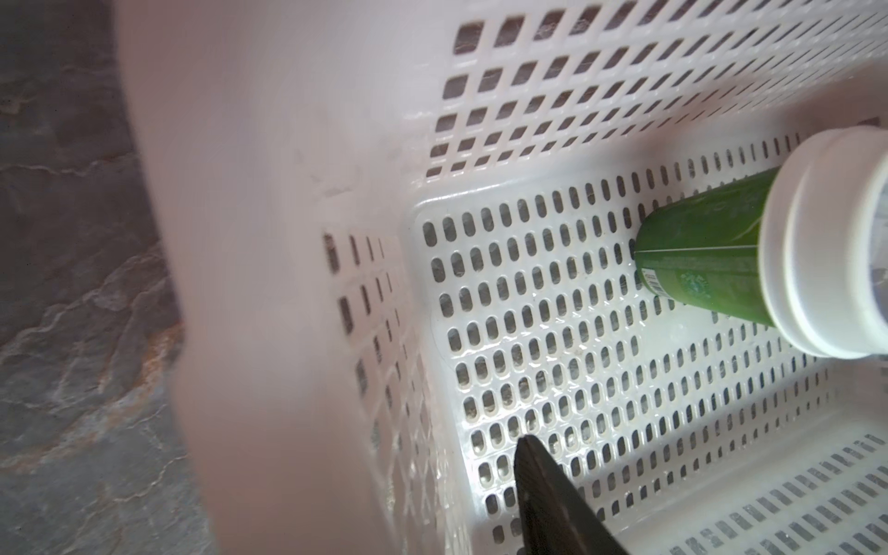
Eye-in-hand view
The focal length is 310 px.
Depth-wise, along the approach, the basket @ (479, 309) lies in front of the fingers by 6 cm.
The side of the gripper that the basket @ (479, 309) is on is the right.
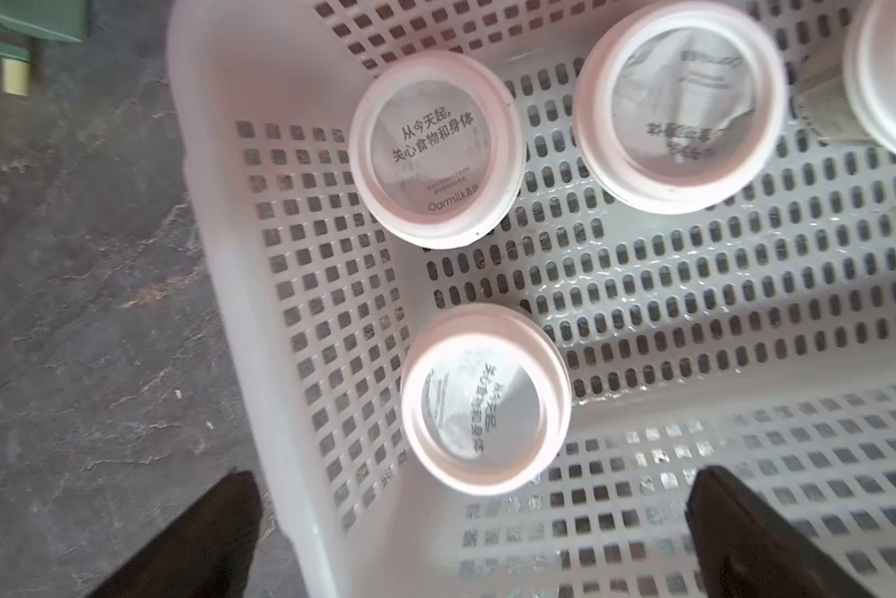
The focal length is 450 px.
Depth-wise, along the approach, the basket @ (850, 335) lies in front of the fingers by 12 cm.
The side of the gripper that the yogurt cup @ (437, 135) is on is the left.
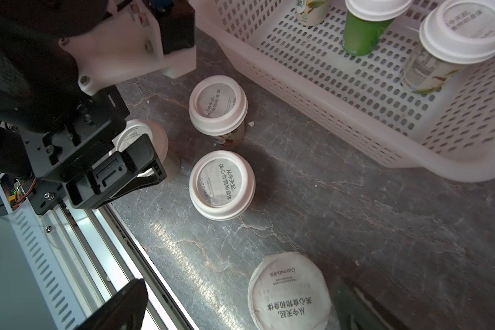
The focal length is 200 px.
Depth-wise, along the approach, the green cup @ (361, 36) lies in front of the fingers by 26 cm.
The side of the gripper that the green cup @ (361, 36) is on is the right.
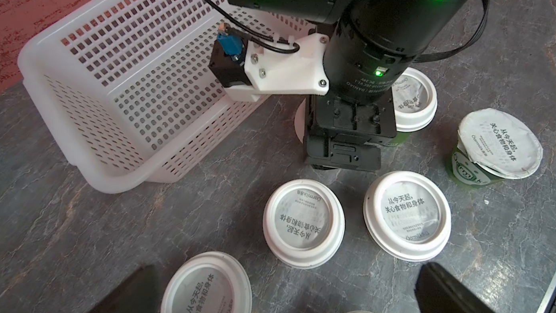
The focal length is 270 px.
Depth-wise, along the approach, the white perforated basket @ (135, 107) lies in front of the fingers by 30 cm.
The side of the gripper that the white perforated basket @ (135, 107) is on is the left.
